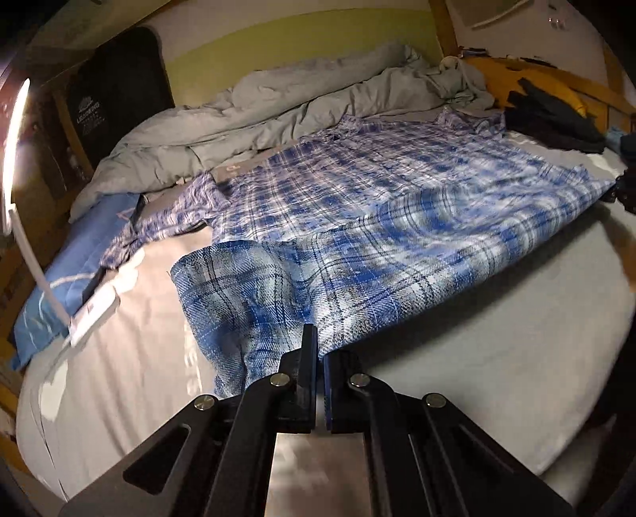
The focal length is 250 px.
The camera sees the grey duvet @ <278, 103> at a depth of 0.633m.
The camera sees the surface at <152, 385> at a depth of 0.168m.
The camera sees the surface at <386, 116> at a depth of 0.686m.
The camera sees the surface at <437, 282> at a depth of 0.118m.
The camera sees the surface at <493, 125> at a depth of 0.398m.
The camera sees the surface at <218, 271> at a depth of 0.150m.
